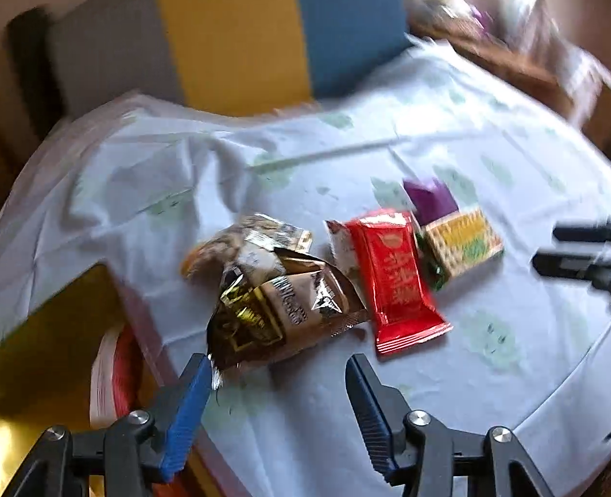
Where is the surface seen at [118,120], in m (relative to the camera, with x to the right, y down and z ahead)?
(-0.357, -0.264, 0.464)

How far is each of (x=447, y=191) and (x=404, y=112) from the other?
0.722ft

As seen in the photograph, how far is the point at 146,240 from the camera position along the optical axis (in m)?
0.27

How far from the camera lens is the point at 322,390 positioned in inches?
7.22

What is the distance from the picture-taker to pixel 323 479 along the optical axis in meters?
0.15

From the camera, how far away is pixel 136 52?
603 mm

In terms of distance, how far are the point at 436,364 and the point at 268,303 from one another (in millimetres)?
130

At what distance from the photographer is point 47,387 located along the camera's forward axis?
17.5 cm

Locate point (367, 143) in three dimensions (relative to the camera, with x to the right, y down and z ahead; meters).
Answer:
(0.078, -0.132, 0.352)

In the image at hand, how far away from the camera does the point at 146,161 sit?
35.4 cm

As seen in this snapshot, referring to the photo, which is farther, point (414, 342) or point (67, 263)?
point (67, 263)

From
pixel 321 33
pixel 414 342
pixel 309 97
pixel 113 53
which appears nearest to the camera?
pixel 414 342

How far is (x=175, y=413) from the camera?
7.0 cm

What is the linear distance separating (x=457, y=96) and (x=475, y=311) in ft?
2.16

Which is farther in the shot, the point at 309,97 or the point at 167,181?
the point at 309,97

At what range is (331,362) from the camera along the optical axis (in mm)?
195

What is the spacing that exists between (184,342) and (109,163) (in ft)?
1.03

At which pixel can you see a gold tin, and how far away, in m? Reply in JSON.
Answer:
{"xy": [37, 329], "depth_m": 0.176}
